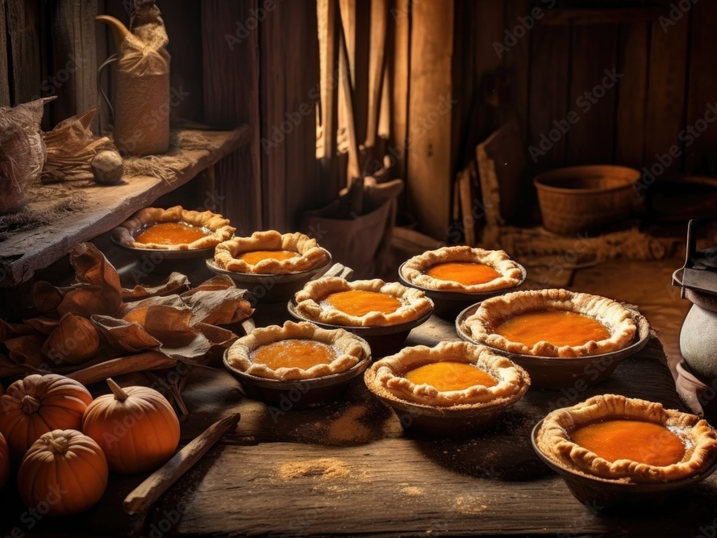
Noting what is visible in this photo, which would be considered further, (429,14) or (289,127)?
(429,14)

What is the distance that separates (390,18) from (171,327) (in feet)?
19.9

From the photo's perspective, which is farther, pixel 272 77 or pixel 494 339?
pixel 272 77

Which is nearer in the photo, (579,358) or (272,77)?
(579,358)

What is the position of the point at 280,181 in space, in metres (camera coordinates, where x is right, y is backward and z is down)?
(-0.57, -6.61, -0.64)

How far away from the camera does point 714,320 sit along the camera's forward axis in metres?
4.69

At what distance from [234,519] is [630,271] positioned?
6.53m

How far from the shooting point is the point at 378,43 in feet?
28.5

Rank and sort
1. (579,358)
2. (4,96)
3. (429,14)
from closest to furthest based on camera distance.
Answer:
1. (579,358)
2. (4,96)
3. (429,14)

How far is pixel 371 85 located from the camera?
8876 mm

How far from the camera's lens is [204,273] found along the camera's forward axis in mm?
4438

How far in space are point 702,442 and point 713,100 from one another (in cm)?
735

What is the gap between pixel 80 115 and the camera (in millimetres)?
4357

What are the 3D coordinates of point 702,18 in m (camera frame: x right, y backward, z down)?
(3.42, -8.96, -2.48)

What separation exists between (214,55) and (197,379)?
9.68 feet

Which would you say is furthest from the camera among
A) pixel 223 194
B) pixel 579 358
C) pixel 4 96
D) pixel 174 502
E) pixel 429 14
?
pixel 429 14

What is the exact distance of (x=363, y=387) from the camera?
3.39 meters

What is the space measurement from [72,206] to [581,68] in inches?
268

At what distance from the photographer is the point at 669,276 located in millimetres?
8202

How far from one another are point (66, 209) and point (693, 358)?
10.8 ft

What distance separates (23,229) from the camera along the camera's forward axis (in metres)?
3.35

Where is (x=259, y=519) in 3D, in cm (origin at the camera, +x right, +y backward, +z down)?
(-28, -254, 71)

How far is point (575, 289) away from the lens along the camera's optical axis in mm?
7986
